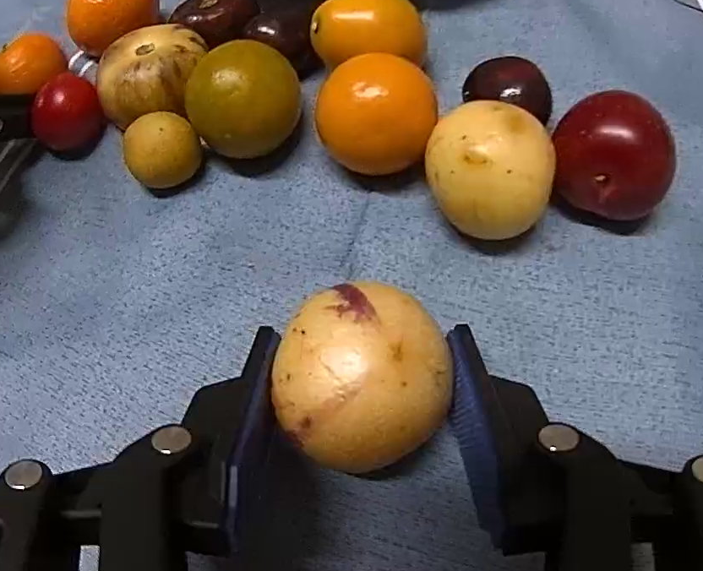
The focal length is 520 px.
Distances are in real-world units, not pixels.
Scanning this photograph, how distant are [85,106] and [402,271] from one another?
13.1cm

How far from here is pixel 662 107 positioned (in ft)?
0.535

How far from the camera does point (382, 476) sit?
0.117m

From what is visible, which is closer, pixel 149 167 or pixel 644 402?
pixel 644 402

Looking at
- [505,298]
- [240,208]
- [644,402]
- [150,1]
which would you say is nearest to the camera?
[644,402]

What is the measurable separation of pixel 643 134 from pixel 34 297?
0.627 ft

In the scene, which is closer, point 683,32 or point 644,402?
point 644,402

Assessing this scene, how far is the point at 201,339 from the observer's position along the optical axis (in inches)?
5.43

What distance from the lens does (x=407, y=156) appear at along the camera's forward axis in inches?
5.69

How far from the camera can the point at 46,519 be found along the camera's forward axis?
0.207ft

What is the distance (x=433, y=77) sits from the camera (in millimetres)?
180

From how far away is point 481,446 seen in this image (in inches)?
3.44

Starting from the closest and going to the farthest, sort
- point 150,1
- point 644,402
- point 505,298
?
point 644,402
point 505,298
point 150,1

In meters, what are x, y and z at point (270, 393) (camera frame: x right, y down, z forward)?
(-0.017, 0.022, 0.105)

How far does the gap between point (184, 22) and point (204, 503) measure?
0.183 metres

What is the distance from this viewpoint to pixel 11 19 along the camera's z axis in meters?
0.246

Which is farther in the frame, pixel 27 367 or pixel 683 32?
pixel 683 32

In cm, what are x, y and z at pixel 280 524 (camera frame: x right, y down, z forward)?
(-1.6, 5.6, 11.2)

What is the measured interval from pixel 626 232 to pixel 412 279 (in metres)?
0.068

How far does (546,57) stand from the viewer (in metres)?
0.177

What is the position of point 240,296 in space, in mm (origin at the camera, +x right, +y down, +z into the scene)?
(-31, 3, 143)

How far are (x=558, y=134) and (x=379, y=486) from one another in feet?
0.347

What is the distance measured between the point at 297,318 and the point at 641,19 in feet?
0.659
